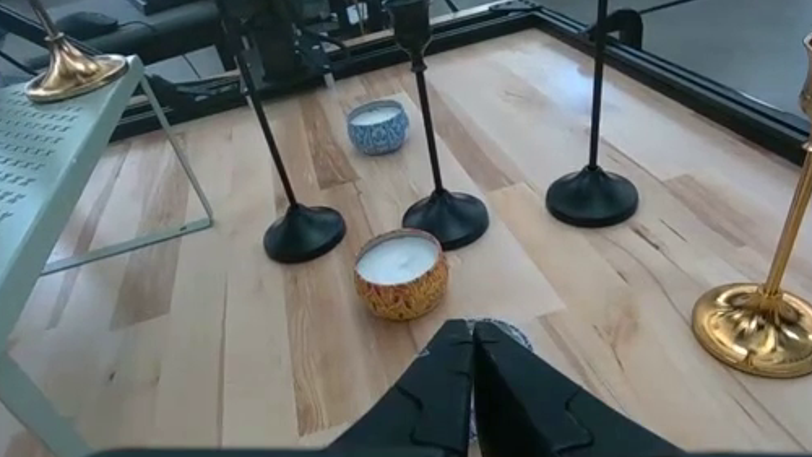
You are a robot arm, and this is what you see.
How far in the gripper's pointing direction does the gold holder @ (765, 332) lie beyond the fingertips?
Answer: 144 millimetres
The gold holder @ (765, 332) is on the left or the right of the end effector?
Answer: Right
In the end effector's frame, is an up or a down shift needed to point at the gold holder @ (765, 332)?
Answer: Down
